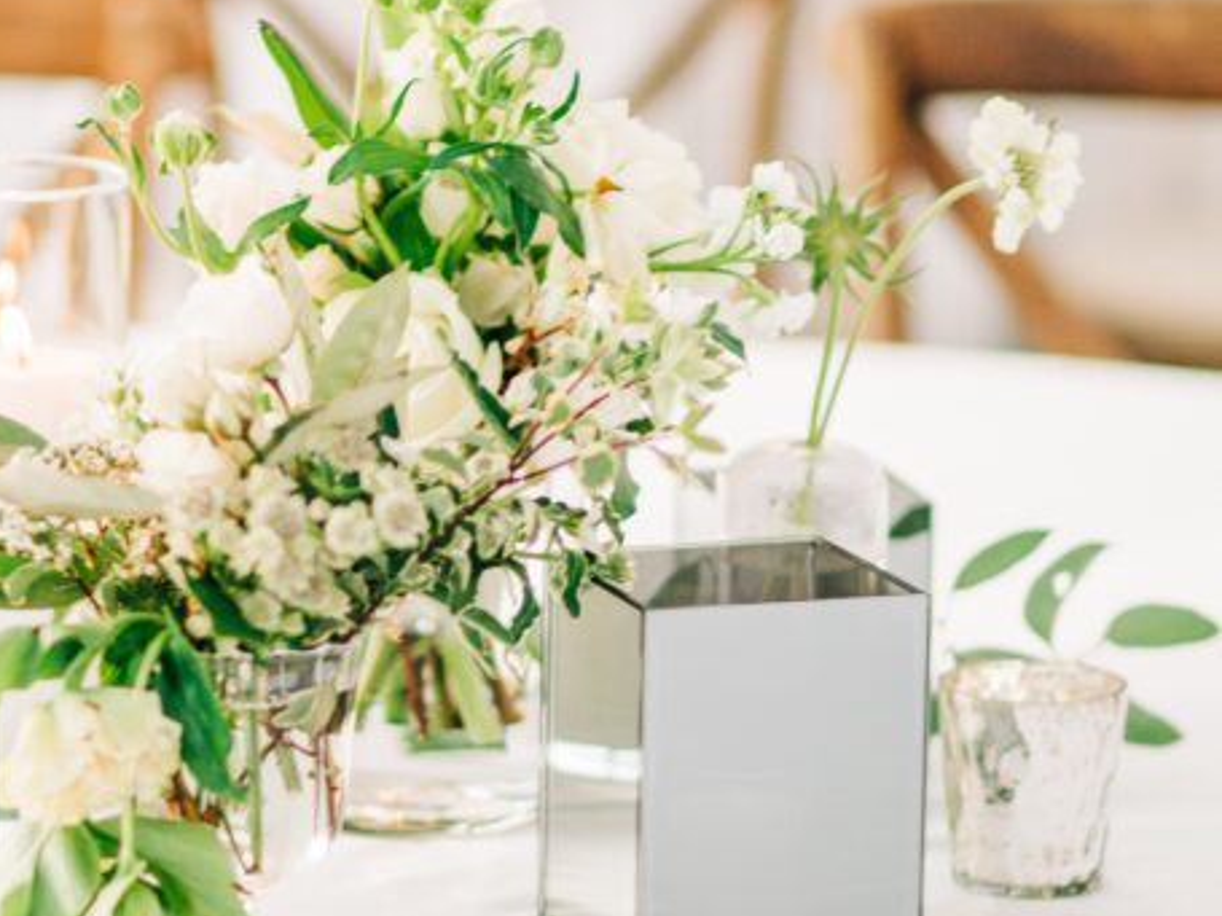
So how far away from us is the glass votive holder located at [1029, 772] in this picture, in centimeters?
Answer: 174.6 centimeters
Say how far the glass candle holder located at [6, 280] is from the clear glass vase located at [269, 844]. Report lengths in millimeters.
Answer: 226 millimeters
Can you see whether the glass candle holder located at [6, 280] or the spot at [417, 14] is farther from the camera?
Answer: the glass candle holder located at [6, 280]
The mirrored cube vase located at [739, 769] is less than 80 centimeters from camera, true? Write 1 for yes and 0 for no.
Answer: 0
